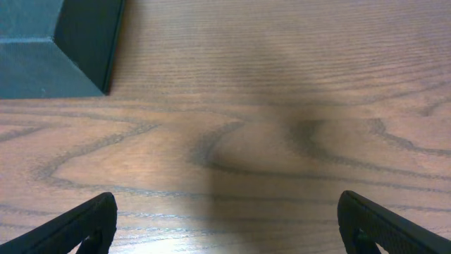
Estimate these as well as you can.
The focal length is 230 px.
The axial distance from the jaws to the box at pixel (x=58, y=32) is 10.5 centimetres.
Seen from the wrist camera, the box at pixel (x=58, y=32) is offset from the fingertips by 12.0 centimetres to the left.
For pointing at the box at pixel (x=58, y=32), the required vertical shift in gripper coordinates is up.
